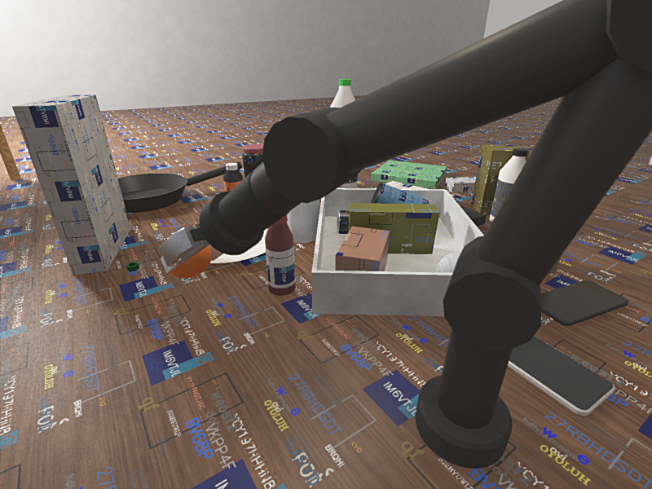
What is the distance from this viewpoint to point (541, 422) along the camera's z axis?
15.78 inches

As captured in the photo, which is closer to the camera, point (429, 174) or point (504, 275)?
point (504, 275)

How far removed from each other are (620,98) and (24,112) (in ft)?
2.352

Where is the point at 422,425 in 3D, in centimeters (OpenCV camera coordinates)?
(9.9, 18.5, 37.4)

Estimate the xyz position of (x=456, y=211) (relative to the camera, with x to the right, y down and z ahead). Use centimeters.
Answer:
(28.1, -7.1, 78.6)

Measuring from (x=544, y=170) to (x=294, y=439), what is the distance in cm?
33.9

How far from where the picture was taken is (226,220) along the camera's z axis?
381mm

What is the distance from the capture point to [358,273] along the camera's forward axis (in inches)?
21.16

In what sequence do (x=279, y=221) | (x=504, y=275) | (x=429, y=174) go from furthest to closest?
1. (x=429, y=174)
2. (x=279, y=221)
3. (x=504, y=275)

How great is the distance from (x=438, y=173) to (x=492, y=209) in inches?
13.44

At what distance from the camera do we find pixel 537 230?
255 mm

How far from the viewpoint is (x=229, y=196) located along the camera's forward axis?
0.378 m

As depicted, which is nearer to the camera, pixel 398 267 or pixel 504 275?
pixel 504 275

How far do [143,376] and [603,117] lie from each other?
1.704 feet

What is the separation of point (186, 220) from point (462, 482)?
0.788m

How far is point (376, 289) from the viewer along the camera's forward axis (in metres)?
0.549

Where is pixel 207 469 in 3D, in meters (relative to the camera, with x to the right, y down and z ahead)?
(-0.115, 0.218, 0.354)

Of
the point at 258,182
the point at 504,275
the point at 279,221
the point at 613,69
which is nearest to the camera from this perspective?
the point at 613,69

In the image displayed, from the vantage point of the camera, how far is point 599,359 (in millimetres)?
487

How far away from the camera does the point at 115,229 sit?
0.754 metres

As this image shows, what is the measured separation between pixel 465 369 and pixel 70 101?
2.332 feet

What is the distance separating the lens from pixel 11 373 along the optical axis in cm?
46.2
